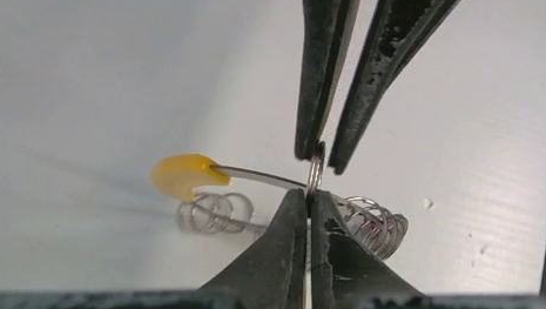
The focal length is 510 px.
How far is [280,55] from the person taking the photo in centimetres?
30.8

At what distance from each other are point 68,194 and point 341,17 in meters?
0.215

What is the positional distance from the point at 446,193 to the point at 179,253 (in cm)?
15.0

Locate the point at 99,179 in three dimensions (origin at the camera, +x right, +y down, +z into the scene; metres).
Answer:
(-0.093, 0.013, 0.283)

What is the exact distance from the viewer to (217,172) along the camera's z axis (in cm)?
17.5

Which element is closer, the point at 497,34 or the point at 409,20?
the point at 409,20

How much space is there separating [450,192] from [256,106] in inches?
4.79

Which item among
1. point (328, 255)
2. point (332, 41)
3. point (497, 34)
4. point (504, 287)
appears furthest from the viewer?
point (497, 34)

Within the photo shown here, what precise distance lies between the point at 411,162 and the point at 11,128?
0.225 metres

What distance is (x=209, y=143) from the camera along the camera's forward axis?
11.41 inches

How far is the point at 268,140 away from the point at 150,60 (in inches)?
3.38

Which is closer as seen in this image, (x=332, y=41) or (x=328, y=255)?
(x=328, y=255)

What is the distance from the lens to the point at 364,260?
92 millimetres

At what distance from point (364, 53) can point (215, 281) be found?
0.206 feet

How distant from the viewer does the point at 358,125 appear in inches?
5.13

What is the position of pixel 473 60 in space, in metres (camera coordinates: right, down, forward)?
(0.127, -0.059, 0.308)

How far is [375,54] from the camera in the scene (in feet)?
0.380

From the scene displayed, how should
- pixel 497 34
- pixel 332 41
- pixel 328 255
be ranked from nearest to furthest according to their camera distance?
pixel 328 255 → pixel 332 41 → pixel 497 34

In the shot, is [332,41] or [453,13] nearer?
[332,41]

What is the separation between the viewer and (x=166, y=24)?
1.031 ft

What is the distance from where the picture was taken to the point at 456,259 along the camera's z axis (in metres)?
0.269

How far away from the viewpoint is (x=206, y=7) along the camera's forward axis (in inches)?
12.52

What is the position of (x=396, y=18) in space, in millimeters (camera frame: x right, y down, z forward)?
(27, -30, 110)
